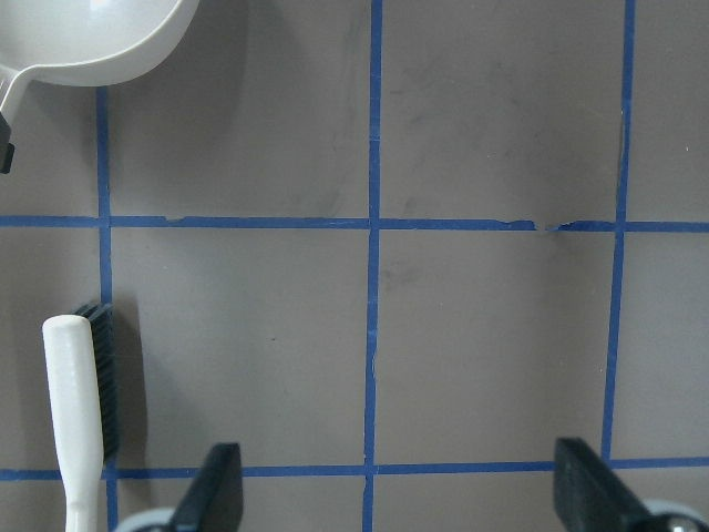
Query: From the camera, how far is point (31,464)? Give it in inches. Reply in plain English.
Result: From the lens, point (31,464) is about 18.7 inches away.
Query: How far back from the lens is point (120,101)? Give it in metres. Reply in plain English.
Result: Looking through the camera, point (120,101) is about 0.451 metres away.
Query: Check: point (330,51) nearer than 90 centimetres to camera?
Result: yes
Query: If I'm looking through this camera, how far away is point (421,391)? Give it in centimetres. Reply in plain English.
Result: In camera coordinates, point (421,391) has a depth of 49.3 centimetres.
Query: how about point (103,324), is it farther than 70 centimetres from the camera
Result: no
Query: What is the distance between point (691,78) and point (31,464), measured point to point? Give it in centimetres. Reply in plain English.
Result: The segment joining point (691,78) and point (31,464) has a length of 72.0 centimetres.
